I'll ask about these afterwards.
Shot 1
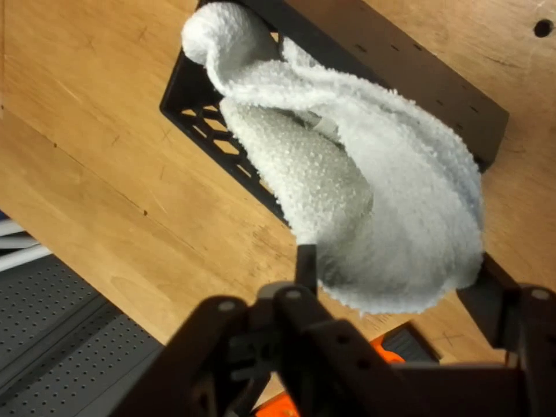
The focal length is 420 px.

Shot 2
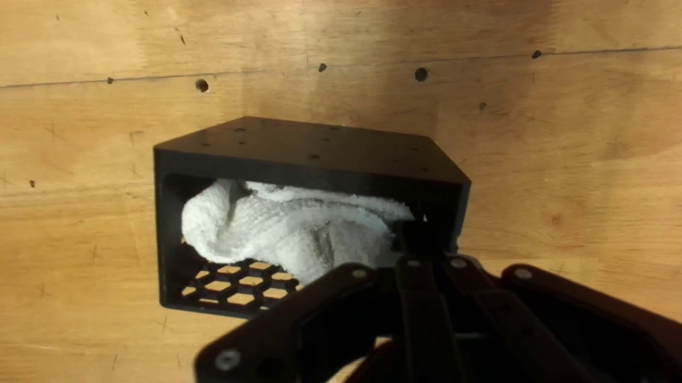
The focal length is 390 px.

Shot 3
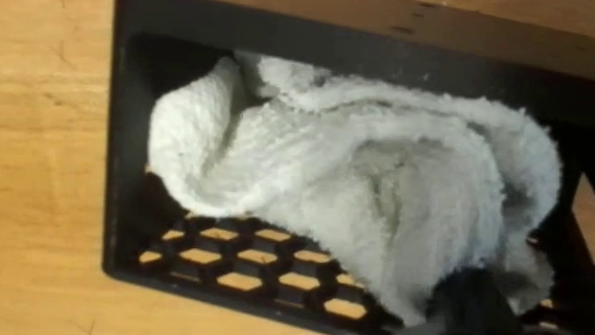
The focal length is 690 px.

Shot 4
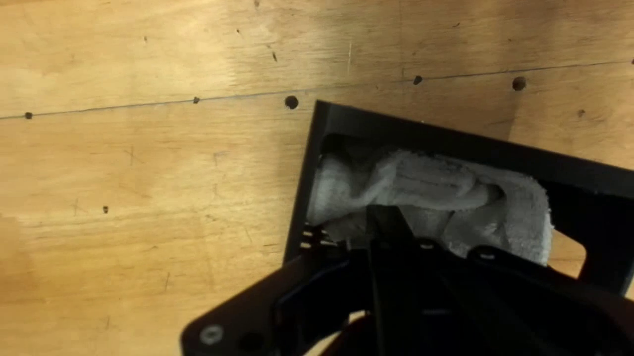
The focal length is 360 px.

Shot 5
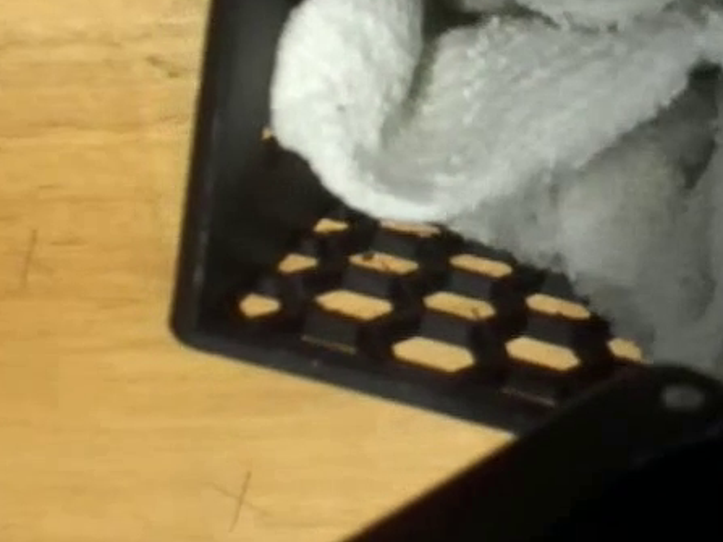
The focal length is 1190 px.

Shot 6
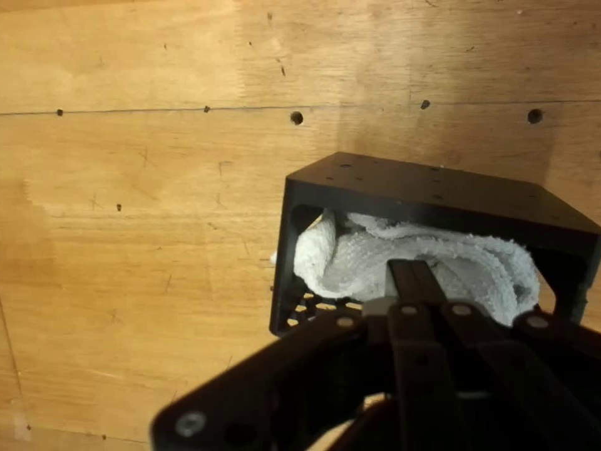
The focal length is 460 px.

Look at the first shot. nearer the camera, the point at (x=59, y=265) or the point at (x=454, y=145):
the point at (x=454, y=145)
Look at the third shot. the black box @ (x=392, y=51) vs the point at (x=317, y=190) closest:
the black box @ (x=392, y=51)
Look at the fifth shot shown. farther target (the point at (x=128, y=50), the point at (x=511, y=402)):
the point at (x=128, y=50)
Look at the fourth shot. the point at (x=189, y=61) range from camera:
259 millimetres
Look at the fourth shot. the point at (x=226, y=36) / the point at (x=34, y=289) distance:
263 millimetres
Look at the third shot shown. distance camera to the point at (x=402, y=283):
160 millimetres
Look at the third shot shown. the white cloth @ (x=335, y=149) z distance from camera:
178 millimetres
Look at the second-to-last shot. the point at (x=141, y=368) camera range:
347 millimetres
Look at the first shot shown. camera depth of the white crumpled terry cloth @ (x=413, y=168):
140 millimetres
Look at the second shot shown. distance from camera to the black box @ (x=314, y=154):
187 millimetres
